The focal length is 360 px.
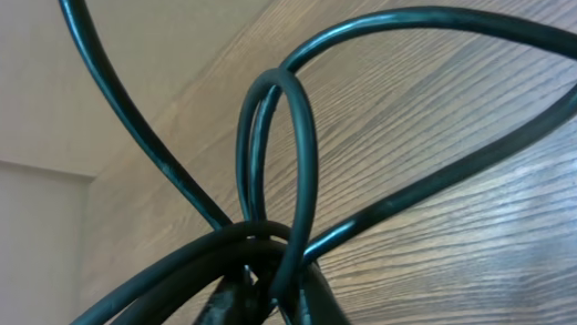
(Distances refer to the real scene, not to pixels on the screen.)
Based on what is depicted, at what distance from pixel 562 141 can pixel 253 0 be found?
44.5 centimetres

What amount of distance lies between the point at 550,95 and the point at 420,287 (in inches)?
7.14

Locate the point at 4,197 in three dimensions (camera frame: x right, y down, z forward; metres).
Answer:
(-0.699, 0.087, 0.870)

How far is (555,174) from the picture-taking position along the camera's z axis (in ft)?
0.84

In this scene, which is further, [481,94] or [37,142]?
[37,142]

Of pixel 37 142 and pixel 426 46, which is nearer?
pixel 426 46

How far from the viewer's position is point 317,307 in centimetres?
7.0

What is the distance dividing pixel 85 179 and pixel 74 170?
0.283 feet

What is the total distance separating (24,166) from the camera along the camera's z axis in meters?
0.93

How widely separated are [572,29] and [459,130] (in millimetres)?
105

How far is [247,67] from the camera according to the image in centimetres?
55.5

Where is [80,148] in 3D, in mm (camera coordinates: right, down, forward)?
(-493, -34, 838)

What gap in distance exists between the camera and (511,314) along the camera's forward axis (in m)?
0.26

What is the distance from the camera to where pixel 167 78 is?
0.67 metres

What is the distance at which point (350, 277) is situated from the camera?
359 millimetres

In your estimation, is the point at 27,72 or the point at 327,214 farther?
the point at 27,72

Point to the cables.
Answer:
(430, 20)

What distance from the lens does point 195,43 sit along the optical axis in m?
0.60
